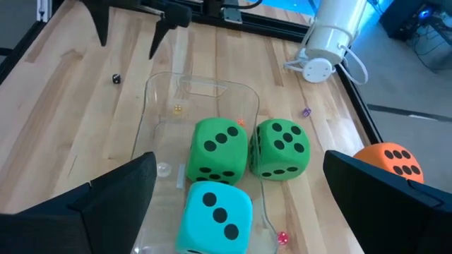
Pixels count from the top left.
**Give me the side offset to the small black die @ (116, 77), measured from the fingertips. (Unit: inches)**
left by 8.5

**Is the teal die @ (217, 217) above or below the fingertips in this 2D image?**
below

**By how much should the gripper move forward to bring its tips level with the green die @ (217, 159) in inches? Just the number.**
6.8

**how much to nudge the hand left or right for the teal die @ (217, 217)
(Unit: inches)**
left by 0.7

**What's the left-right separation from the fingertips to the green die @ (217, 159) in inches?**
left by 0.8

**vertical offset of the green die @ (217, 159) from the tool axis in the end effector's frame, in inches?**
down by 3.6

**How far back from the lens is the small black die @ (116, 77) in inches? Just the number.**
17.2

